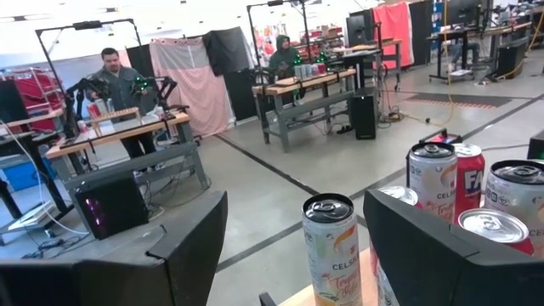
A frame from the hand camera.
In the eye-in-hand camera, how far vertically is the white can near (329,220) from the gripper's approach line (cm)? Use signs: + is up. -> -9.8
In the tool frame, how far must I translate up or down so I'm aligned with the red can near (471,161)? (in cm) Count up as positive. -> -9.1
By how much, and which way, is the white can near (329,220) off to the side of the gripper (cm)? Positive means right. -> +4.4
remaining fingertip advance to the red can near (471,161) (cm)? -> 28.0
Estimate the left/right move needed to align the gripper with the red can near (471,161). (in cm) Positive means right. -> +28.1
